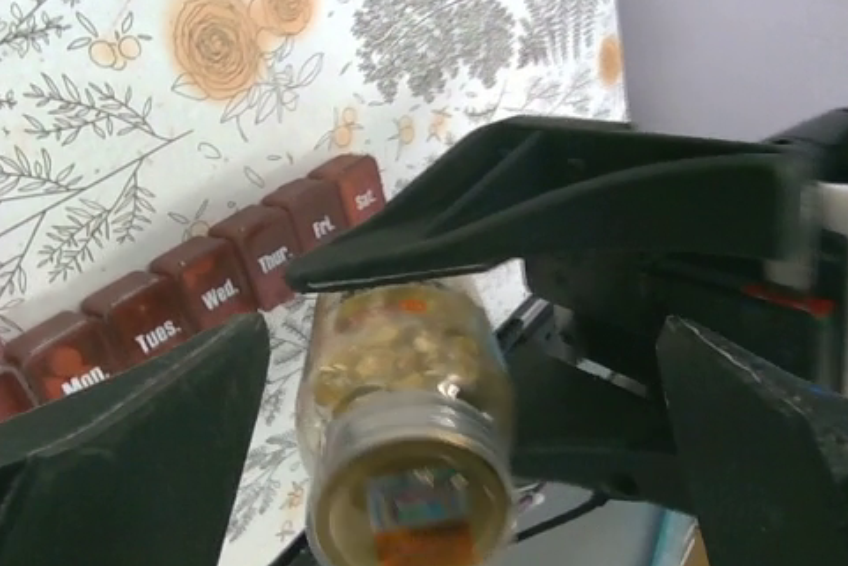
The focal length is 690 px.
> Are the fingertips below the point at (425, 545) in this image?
No.
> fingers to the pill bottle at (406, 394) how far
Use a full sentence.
The pill bottle at (406, 394) is located 2.2cm from the end effector's fingertips.
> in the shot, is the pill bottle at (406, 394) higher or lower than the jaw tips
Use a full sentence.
In the shot, the pill bottle at (406, 394) appears lower than the jaw tips.
